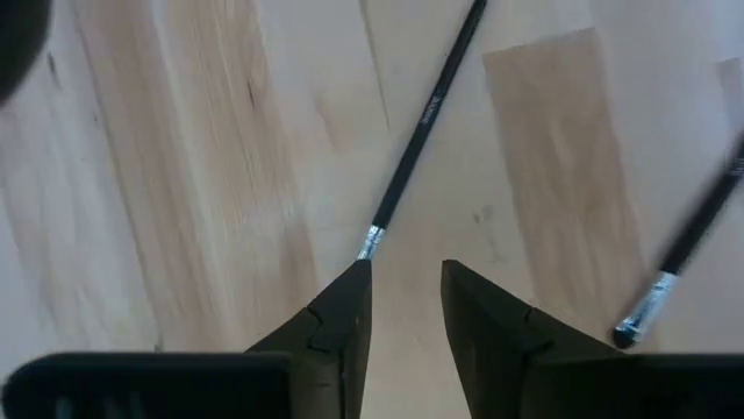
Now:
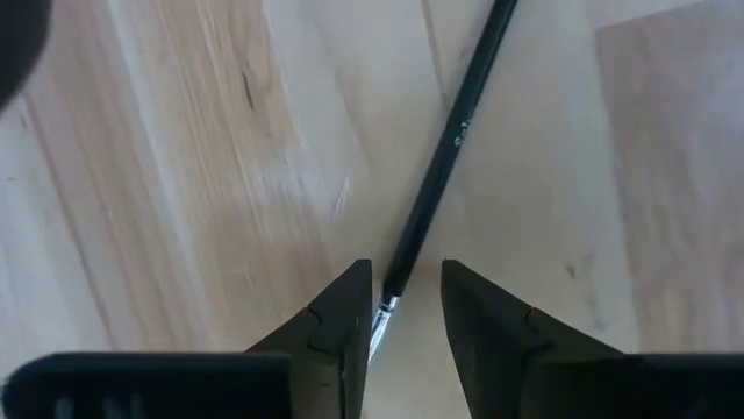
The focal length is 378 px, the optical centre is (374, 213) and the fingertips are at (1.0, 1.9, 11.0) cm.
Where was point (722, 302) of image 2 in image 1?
[583, 236]
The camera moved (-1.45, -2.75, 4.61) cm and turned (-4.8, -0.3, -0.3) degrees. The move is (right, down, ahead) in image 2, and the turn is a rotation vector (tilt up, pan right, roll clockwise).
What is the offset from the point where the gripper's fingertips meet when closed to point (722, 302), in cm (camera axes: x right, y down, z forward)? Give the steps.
In image 1: (583, 236)
Lens distortion: small
Corrected for the turn = (583, 236) rotated by (4.8, 0.3, 0.3) degrees = (585, 205)
Parallax in x = 585 − 722 = -137 px
Pixels from centre = 585 − 374 = 211 px
Depth = (focal length × move right − pixels from centre × move ahead) / parallax = (378 × (-1.45) − 211 × 4.61) / (-137) = (-548.1 − 972.71) / (-137) = -1520.81 / (-137) = 11.1 cm
Right of the camera ≈ 10.4 cm
Down from the camera ≈ 2.6 cm
Offset = (right, down, depth) − fingertips = (10.4, 2.6, 11.1) − (1.0, 1.9, 11.0) = (9.4, 0.7, 0.1) cm
Between the fingers? no
